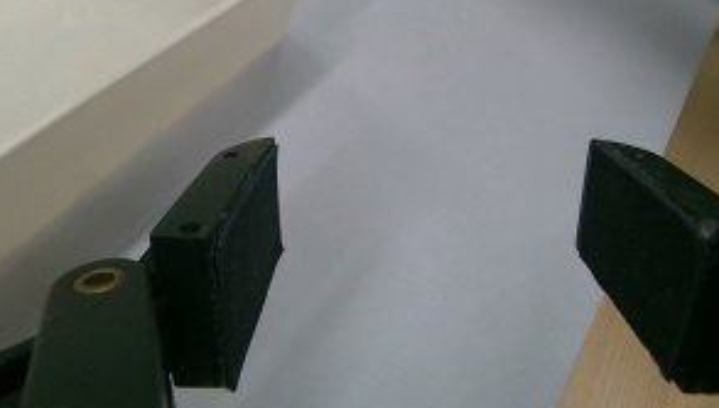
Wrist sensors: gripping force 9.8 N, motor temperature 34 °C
1. Relative to the camera, is the white rectangular container at <104, 158> farther off than the surface at <33, 52>?
nope
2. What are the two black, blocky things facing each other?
Gripper fingers
3. The surface at <128, 45> — depth in millimetres? A rough figure will do.
approx. 197 millimeters
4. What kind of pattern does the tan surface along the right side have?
Wood grain
5. Is the distance from the camera to the surface at <484, 269> smaller than the distance from the camera to the surface at <89, 215>?
nope
6. Depth estimate for the surface at <136, 84>, please. In millimetres, please. A rough figure will do.
approx. 138 millimeters
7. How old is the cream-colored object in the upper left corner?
Can't tell from the photo
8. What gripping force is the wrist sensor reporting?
9.8 N
